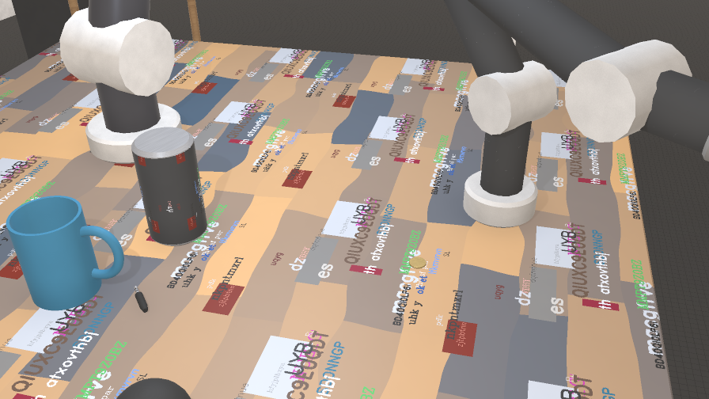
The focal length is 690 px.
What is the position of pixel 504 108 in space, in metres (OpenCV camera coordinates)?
(0.157, -0.096, 0.723)

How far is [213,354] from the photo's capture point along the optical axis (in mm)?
644

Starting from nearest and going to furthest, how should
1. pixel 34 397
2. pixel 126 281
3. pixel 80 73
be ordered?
pixel 34 397 → pixel 126 281 → pixel 80 73

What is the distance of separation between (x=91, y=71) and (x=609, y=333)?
696 millimetres

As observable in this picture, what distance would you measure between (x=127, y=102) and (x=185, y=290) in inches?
12.84

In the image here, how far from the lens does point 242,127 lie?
1029mm

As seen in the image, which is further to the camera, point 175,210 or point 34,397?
point 175,210

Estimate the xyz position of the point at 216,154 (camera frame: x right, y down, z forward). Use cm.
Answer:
(-19.3, -6.2, 96.2)

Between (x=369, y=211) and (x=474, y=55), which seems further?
(x=369, y=211)

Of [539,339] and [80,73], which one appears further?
[80,73]

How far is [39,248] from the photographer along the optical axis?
654 mm

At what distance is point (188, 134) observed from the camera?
752 mm

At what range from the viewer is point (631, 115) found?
0.51 meters

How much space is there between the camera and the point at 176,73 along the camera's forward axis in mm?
1208

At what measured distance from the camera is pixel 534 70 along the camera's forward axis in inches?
29.24

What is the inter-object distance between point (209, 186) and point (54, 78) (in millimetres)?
488

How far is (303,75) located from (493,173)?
50.7 centimetres

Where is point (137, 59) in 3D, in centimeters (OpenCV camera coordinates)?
(-27.8, -17.9, 88.1)

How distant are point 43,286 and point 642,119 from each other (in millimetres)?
567

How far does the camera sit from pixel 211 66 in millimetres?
1230

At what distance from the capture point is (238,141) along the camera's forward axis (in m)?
0.99

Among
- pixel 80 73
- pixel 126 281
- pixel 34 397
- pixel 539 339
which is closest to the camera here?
pixel 34 397

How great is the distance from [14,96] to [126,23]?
383mm
